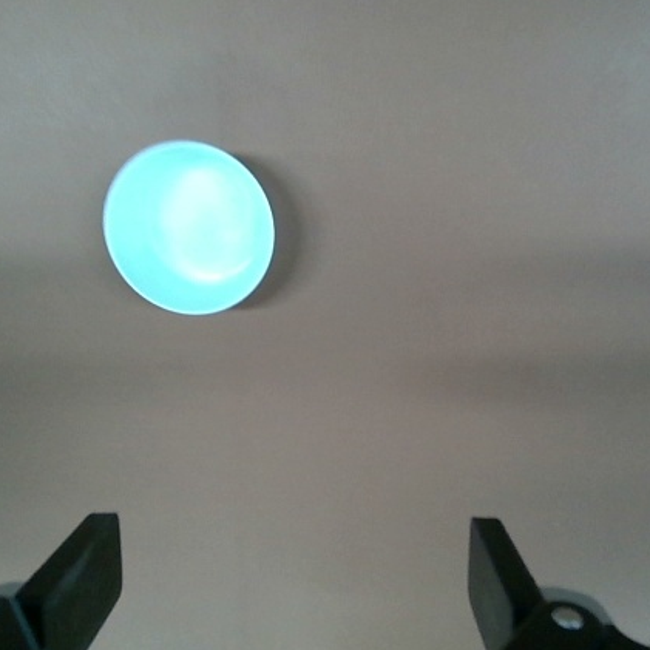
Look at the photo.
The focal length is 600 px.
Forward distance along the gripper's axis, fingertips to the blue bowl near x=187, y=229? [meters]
about 0.296 metres
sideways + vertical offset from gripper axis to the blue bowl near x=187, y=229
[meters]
0.101 metres to the left, then 0.089 metres up
